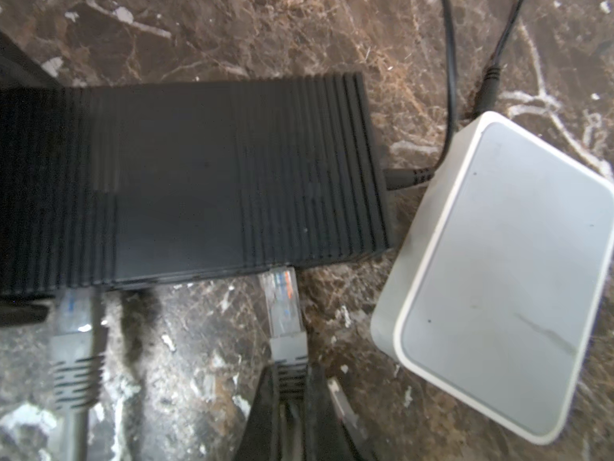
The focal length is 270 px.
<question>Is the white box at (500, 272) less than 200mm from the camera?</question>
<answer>Yep</answer>
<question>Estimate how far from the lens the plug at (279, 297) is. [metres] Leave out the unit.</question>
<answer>0.095</answer>
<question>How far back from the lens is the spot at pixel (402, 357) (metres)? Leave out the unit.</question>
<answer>0.095</answer>
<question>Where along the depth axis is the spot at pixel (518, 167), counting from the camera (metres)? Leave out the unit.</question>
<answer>0.114</answer>
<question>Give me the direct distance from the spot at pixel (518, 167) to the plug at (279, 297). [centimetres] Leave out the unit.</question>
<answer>10.8</answer>
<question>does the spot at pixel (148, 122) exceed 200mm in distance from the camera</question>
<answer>Nope</answer>
